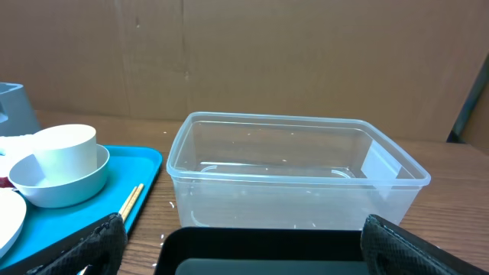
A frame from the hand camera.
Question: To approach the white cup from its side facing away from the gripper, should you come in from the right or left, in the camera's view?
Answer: Left.

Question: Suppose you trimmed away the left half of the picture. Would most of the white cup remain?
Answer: No.

